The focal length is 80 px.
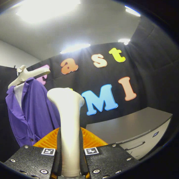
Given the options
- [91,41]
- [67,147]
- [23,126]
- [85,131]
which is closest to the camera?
[67,147]

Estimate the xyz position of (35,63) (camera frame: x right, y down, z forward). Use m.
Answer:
(-1.771, -1.082, 2.182)

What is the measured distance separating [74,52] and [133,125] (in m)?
1.144

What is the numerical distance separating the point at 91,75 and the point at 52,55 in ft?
8.263

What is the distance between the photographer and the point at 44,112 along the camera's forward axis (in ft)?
1.032

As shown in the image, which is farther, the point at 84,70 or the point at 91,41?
the point at 91,41

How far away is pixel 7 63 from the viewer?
1.002 metres

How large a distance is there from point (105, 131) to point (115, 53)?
995 millimetres

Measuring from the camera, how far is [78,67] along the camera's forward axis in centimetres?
96.3

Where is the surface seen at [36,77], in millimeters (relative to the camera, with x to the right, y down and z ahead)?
(-290, -82, 382)

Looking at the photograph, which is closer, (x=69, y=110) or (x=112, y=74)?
(x=69, y=110)

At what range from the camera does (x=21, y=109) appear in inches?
12.31

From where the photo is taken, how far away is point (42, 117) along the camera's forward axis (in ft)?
1.006

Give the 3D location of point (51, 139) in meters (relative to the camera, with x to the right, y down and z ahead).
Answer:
(-0.045, 0.077, 0.079)

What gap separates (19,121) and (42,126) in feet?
0.522

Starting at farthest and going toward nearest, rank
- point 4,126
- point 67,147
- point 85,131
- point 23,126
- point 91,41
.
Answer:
1. point 91,41
2. point 4,126
3. point 23,126
4. point 85,131
5. point 67,147

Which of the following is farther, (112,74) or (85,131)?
(112,74)

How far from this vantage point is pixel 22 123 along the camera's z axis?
0.288m

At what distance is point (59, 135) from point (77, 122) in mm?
38

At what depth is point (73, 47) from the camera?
97.03 inches

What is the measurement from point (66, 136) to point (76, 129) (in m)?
0.019

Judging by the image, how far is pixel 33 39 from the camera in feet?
4.736

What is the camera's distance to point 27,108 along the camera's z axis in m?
0.306
